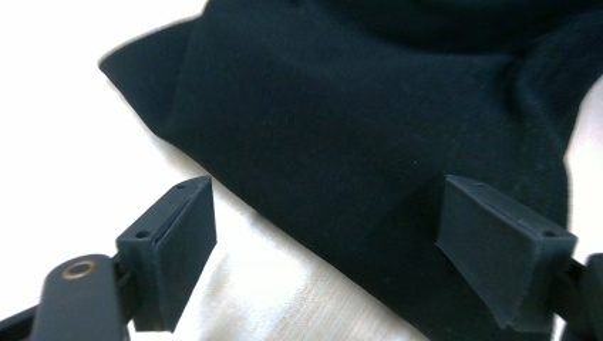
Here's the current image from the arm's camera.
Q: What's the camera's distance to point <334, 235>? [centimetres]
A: 12.2
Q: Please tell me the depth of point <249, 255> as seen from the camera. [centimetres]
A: 12.0
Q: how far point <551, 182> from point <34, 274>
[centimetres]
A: 21.7
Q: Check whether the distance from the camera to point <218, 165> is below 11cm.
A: No
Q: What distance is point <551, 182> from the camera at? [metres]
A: 0.141
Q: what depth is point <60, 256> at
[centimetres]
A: 11.7
